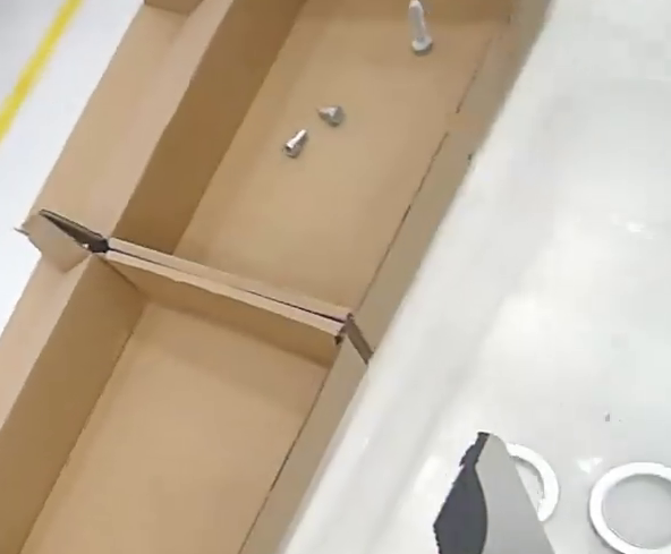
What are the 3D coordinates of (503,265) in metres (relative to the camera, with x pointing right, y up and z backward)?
(0.104, 0.005, -0.388)

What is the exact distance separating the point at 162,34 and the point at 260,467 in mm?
539

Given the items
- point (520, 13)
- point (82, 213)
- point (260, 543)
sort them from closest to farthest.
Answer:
point (260, 543), point (520, 13), point (82, 213)

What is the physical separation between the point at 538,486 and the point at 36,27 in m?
2.48

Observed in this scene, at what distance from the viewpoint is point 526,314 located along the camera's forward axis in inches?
14.54

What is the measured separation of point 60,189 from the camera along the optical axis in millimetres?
614

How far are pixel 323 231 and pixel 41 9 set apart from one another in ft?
7.64

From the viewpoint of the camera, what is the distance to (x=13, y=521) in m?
0.37

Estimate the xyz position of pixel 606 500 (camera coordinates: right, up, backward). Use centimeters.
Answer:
(14.6, -11.9, -31.0)

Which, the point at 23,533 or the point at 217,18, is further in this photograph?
the point at 217,18

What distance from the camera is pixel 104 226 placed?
432mm

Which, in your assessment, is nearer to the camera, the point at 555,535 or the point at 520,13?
the point at 555,535

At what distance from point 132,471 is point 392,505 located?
0.20 meters

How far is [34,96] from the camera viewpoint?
1950 mm

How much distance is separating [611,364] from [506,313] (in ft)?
0.21

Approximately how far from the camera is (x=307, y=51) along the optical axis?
533mm

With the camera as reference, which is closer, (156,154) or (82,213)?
(156,154)

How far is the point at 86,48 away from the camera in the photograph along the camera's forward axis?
6.467ft

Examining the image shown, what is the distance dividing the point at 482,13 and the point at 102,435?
44.2 centimetres

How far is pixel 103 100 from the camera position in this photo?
2.129 ft

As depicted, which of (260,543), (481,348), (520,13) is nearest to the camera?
(260,543)

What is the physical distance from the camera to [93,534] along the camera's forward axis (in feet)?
1.21

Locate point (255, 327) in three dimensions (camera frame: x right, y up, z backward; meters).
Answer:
(-0.055, -0.035, -0.394)
